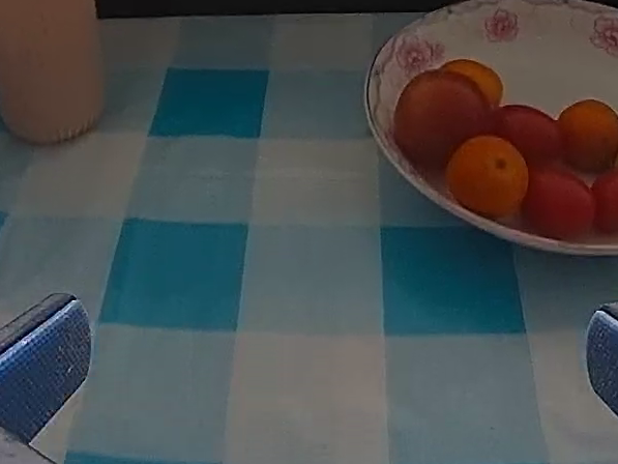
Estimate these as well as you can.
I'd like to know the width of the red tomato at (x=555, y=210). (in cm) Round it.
Approximately 3 centimetres.
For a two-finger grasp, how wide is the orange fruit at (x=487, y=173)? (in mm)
Approximately 32 millimetres.
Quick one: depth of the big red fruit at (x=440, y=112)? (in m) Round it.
Approximately 0.31 metres.
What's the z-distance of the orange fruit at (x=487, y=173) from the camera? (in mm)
Approximately 295 millimetres.
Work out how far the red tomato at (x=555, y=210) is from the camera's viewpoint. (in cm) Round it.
Approximately 30 centimetres.
